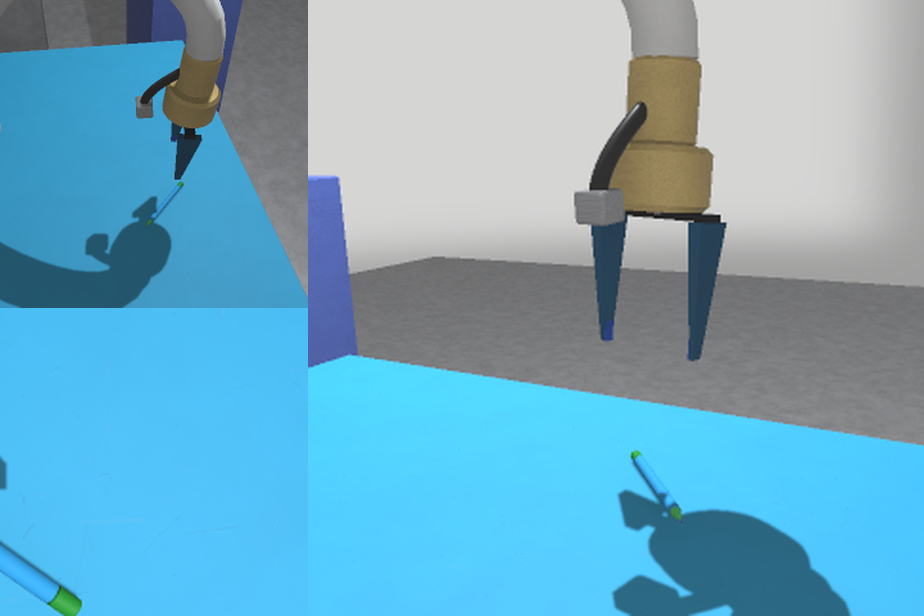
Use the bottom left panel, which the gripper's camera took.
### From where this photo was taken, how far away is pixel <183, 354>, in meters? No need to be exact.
0.23 meters

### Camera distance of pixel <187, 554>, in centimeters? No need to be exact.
24 centimeters

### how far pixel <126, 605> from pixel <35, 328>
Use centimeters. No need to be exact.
12 centimeters

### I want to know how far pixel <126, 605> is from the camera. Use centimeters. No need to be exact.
23 centimeters

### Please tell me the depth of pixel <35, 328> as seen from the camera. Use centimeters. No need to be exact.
21 centimeters

